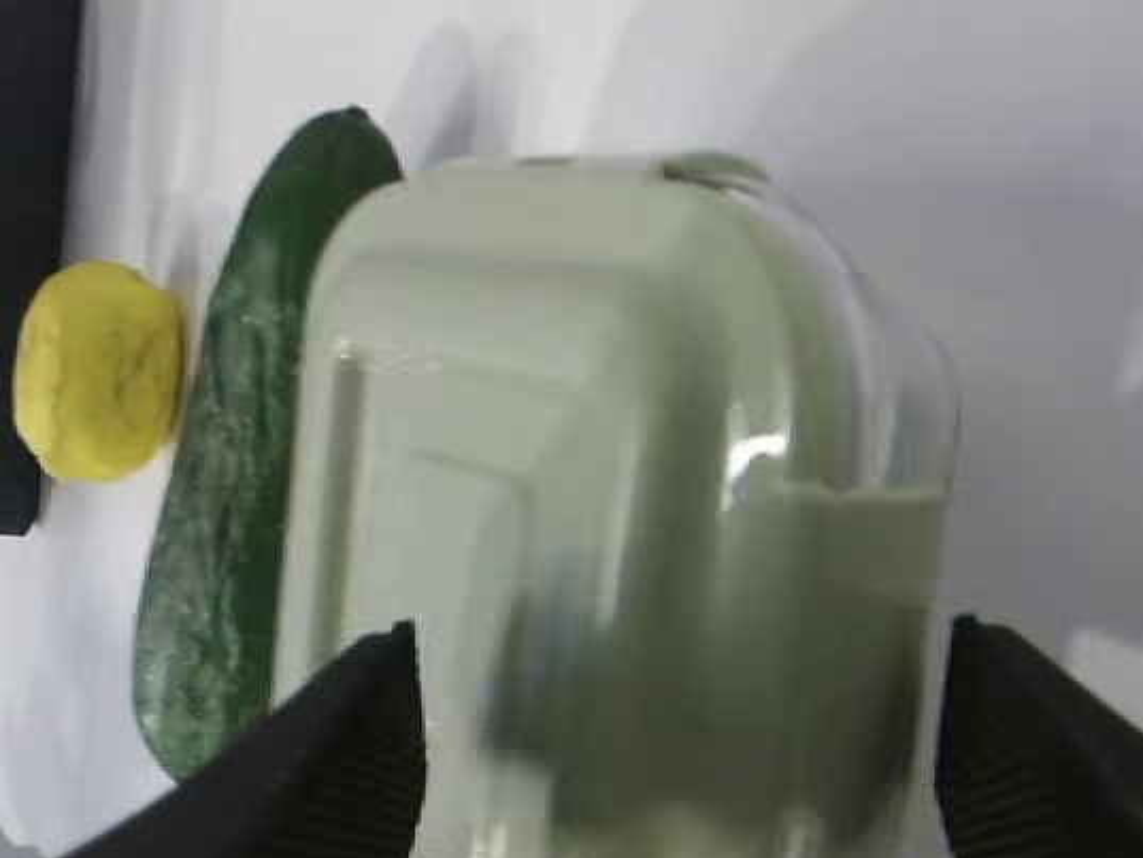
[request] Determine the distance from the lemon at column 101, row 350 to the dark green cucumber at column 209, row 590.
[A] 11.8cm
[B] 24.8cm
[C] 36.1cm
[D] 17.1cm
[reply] A
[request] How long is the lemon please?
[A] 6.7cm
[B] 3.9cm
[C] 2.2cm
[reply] A
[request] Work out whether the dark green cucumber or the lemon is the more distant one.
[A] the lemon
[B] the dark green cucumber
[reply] A
